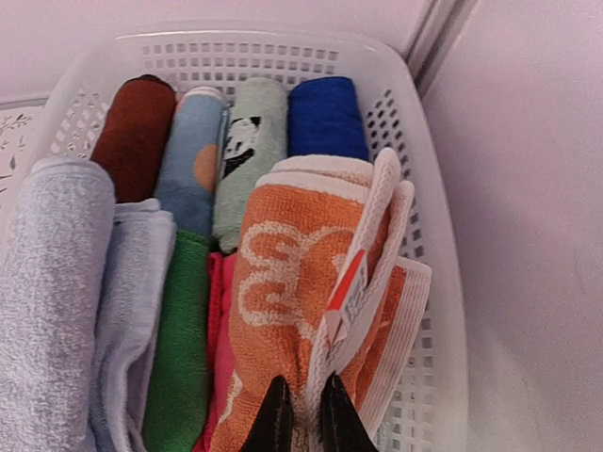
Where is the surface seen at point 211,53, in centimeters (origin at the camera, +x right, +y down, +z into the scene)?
(-7.3, -13.7, 22.6)

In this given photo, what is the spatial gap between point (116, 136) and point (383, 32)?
9.72 inches

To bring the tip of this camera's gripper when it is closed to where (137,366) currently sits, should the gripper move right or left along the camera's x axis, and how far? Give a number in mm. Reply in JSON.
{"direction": "left", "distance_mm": 84}

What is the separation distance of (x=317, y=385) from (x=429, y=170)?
5.80 inches

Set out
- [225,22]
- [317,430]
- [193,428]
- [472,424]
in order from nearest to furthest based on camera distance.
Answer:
[317,430], [193,428], [472,424], [225,22]

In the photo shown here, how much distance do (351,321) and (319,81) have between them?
20.9cm

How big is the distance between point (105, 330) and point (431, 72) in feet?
1.07

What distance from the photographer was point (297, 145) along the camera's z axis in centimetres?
22.6

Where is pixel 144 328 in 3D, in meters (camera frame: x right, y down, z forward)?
(-0.080, 0.053, 0.143)

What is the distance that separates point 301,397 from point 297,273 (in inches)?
1.56

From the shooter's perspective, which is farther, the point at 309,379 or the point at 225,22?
the point at 225,22

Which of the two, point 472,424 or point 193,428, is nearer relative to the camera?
point 193,428

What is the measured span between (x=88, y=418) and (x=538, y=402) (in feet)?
0.77

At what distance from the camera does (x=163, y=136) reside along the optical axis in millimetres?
223

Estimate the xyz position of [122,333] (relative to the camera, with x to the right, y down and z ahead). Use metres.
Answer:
(-0.091, 0.056, 0.138)

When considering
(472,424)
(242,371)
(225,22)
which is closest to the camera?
(242,371)

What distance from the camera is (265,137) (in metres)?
0.21

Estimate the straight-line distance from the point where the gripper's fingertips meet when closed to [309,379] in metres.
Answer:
0.01

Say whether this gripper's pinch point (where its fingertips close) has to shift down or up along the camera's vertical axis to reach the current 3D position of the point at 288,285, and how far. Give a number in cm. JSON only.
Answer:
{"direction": "up", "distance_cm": 3.2}

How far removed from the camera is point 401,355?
13.4 cm

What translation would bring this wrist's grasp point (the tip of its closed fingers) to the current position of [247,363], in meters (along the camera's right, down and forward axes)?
(-0.020, -0.006, 0.005)

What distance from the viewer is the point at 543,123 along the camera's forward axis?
147mm

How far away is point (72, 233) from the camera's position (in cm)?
12.0

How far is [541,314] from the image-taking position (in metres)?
0.14

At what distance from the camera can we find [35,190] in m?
0.12

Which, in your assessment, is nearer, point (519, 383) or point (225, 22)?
point (519, 383)

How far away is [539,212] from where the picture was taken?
152mm
